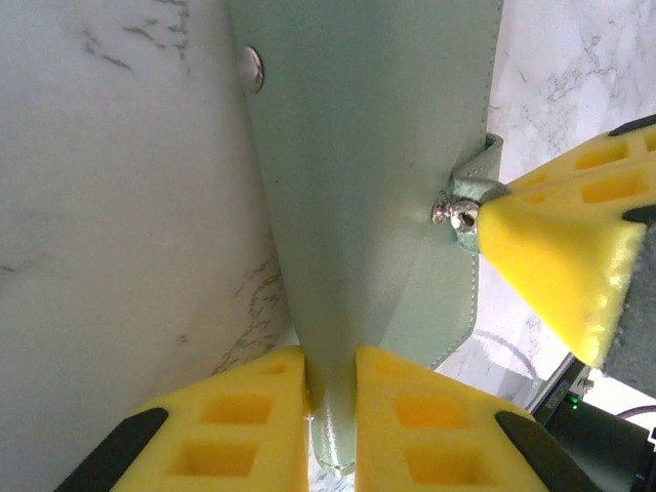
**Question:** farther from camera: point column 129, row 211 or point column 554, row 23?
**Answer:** point column 554, row 23

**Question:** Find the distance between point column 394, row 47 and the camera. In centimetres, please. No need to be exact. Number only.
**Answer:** 7

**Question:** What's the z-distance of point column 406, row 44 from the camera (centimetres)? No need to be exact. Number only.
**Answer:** 8

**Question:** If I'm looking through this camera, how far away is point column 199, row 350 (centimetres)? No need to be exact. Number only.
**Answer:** 8

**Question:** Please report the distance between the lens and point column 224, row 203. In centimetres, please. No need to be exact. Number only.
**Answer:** 8

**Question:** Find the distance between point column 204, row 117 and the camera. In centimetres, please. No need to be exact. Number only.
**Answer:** 7

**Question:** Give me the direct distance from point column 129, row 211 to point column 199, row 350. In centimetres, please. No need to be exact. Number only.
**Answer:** 3

